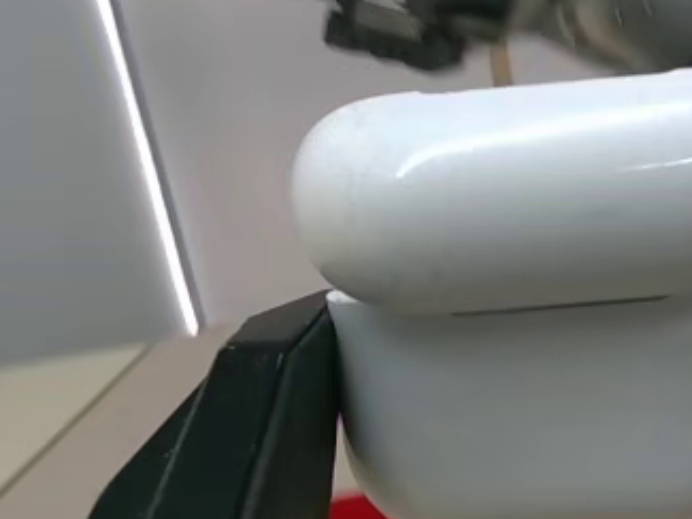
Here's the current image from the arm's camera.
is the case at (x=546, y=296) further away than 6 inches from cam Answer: No
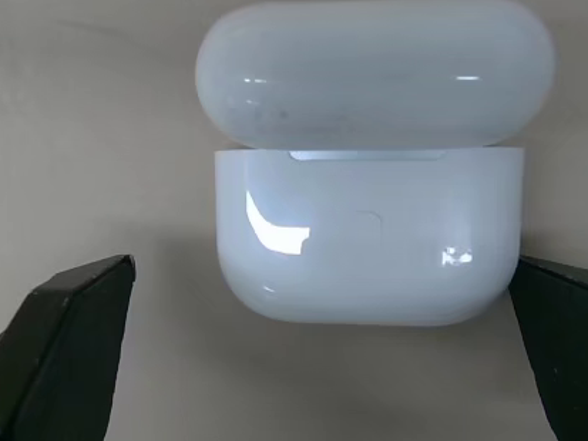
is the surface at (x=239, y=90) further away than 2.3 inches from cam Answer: Yes
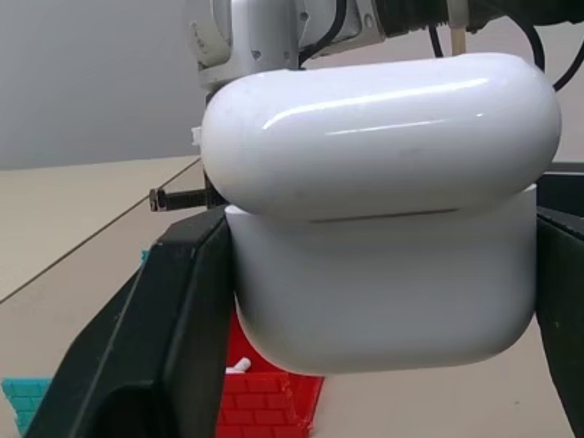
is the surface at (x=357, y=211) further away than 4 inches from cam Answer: No
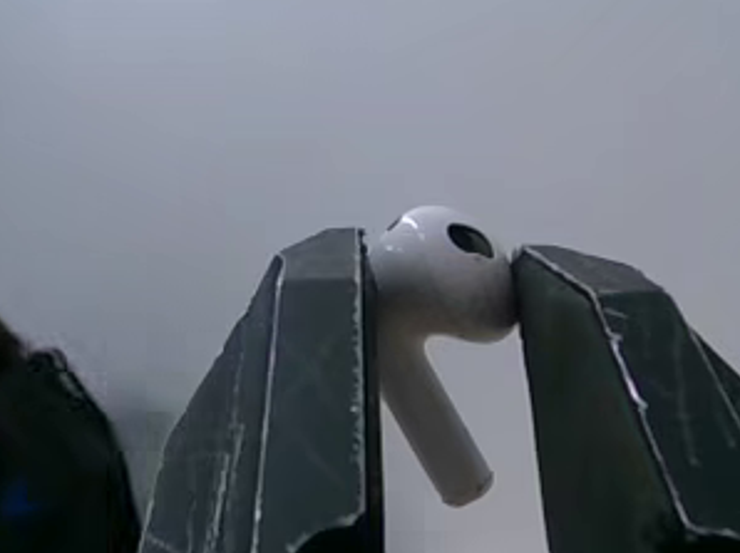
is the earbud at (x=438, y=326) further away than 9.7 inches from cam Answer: No
